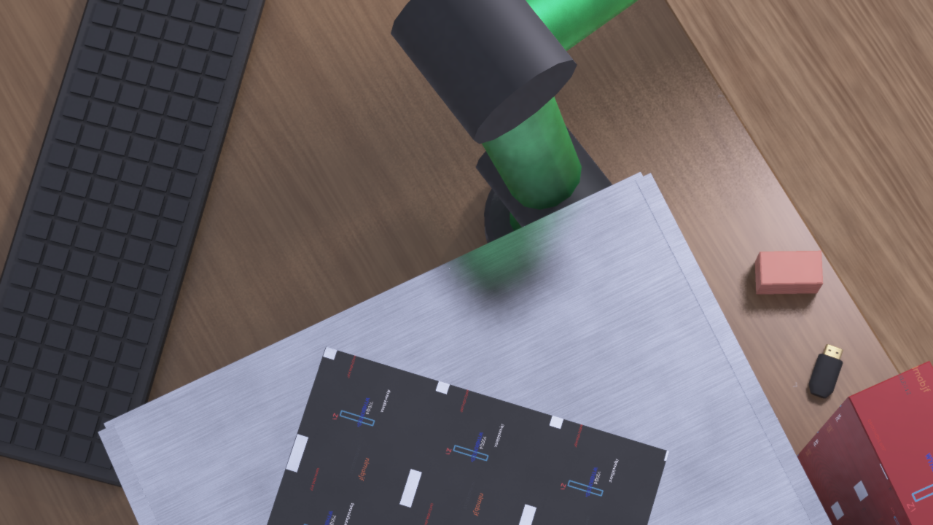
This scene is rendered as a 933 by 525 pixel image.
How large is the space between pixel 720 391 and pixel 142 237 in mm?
498

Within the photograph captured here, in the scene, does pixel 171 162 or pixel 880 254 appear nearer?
pixel 171 162

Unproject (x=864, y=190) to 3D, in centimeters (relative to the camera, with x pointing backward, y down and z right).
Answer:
(-244.0, -7.8, 43.1)

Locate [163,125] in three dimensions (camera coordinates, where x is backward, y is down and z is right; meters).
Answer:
(-1.688, -0.103, -0.227)

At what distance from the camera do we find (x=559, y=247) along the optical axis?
4.595 feet

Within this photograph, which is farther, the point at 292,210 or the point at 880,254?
the point at 880,254

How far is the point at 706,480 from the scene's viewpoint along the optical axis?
4.482 ft

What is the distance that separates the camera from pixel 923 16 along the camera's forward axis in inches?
97.76

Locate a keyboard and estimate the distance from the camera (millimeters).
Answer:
[113,220], 1669 millimeters

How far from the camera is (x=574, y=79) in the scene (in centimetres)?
170.5

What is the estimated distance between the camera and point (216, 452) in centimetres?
137.6

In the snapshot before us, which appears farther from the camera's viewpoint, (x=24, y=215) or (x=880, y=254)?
(x=880, y=254)

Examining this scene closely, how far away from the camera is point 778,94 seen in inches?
97.09

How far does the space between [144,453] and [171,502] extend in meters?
0.03

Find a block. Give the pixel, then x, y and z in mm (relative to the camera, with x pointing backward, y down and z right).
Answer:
[789, 272], at (-1633, 7, 234)

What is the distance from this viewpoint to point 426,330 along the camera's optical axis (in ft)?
4.56

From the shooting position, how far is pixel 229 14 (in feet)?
5.59

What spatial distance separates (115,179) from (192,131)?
0.07 meters

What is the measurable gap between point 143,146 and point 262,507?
40.9cm
